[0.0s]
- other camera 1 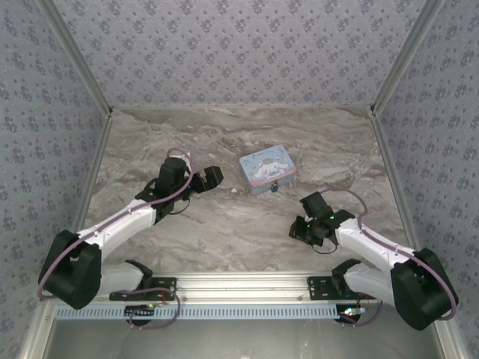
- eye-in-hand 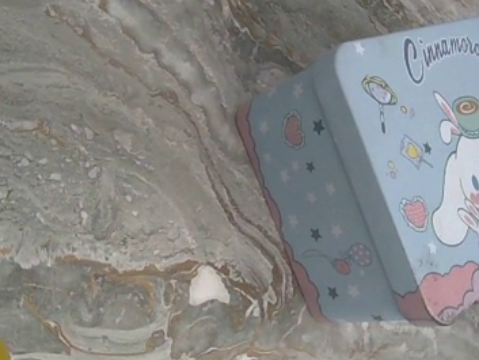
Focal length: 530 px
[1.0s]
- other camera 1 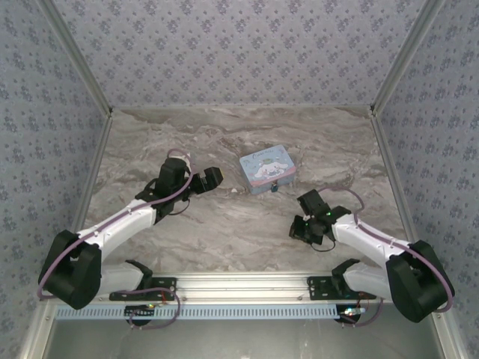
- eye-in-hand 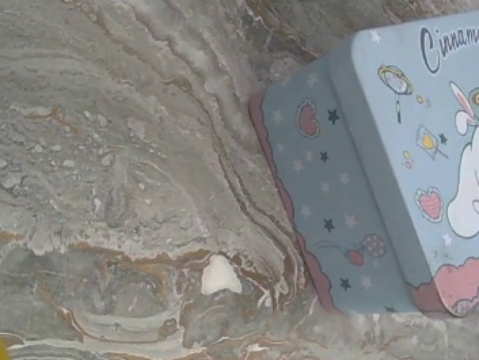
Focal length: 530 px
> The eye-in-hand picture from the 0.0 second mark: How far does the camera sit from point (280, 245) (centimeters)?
27.8cm.
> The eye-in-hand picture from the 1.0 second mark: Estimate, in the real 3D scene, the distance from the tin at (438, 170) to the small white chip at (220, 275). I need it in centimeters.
10.8cm.
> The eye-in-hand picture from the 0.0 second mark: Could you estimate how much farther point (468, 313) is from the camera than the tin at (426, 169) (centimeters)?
13.0cm.
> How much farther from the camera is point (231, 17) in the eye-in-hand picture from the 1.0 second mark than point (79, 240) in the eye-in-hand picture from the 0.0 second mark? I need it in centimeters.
6.6cm.
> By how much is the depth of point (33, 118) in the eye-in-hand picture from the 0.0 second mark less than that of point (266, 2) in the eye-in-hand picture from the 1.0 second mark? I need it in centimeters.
8.6cm.
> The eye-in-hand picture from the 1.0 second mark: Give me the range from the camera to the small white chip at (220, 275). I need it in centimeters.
24.5cm.
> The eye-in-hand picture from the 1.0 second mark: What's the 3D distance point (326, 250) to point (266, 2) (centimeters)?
14.4cm.
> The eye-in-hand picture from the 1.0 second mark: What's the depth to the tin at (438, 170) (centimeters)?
23.0cm.
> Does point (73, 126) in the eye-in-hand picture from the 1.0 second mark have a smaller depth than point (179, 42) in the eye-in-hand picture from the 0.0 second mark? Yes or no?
Yes.
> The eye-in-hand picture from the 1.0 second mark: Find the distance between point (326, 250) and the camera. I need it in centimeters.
25.9cm.
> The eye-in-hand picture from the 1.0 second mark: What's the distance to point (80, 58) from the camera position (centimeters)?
22.4cm.
